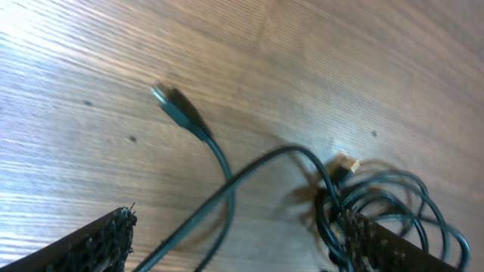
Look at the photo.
Q: Does the extended centerline of the gripper come within 0.87 inches of the connector at x=175, y=104?
[A] No [B] Yes
A: [A] No
Q: what's the forward distance to the connector at x=175, y=104 from the fingertips along the approach axis
[A] 2.1 inches [B] 3.8 inches
A: [B] 3.8 inches
